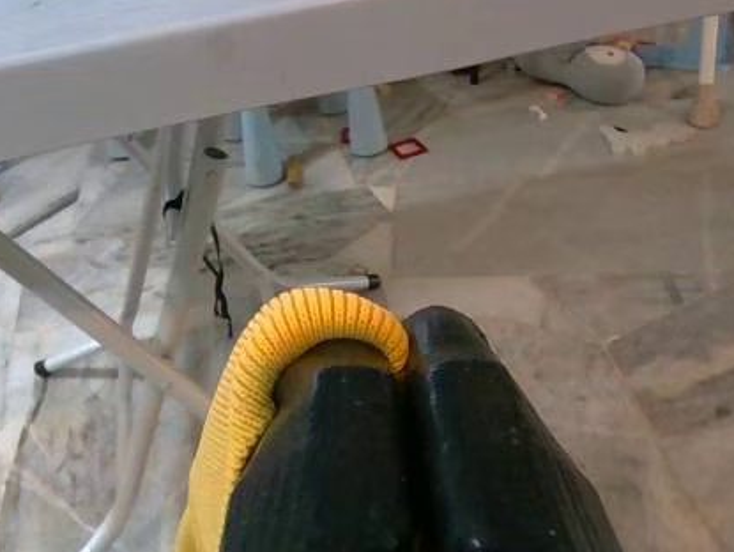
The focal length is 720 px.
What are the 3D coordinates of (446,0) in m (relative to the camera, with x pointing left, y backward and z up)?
(-0.036, -0.343, 0.127)

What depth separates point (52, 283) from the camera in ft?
1.923

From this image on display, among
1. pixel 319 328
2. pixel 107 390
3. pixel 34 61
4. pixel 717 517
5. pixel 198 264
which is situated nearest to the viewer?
pixel 319 328

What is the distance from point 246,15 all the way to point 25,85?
10.3cm

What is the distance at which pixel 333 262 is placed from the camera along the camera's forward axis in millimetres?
1342

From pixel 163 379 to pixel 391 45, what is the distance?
44.0 centimetres

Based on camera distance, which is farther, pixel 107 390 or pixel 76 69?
pixel 107 390

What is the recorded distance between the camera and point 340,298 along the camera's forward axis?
0.083 metres

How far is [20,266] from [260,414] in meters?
0.557

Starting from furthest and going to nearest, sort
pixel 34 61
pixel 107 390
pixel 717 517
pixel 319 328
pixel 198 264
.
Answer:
1. pixel 107 390
2. pixel 717 517
3. pixel 198 264
4. pixel 34 61
5. pixel 319 328

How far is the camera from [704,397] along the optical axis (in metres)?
1.036

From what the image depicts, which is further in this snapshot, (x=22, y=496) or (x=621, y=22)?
(x=22, y=496)

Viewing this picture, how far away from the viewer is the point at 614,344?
112.8 cm

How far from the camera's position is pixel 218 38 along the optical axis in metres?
0.327

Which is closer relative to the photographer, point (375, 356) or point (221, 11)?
point (375, 356)

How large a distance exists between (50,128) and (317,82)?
0.415 feet

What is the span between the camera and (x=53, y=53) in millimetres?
313

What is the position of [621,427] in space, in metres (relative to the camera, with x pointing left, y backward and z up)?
(-0.353, -1.005, -0.211)

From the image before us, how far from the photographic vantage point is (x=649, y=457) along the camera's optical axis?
37.94 inches

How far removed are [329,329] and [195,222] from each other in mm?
569

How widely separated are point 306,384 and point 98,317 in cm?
59.2

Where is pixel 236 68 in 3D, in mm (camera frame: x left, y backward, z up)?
(61, -336, 96)

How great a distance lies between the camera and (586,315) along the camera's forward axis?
118.2 centimetres
